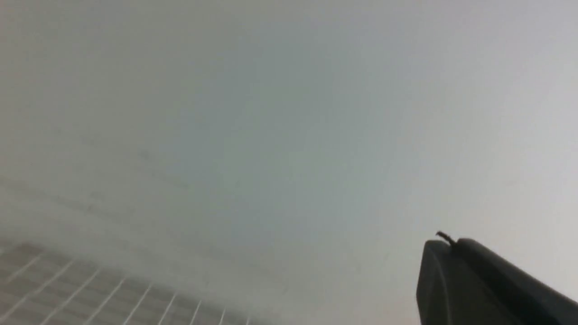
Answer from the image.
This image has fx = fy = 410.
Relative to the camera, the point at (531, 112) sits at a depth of 67.1 cm.
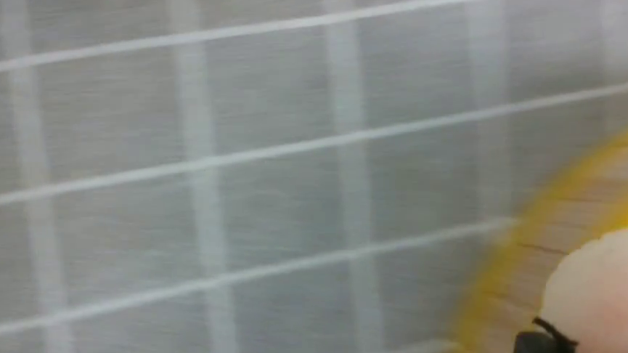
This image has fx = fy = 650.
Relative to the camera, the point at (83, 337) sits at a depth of 20.9 cm.
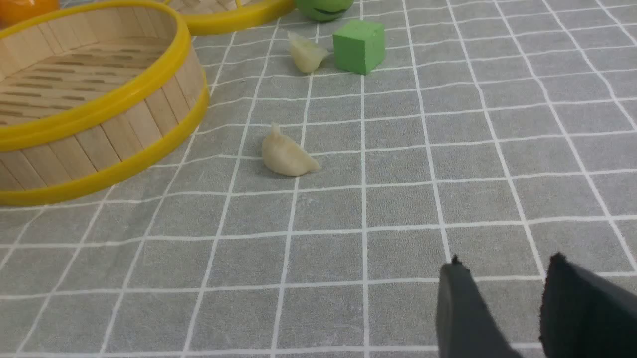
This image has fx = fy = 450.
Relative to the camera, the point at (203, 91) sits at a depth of 40.1 cm.
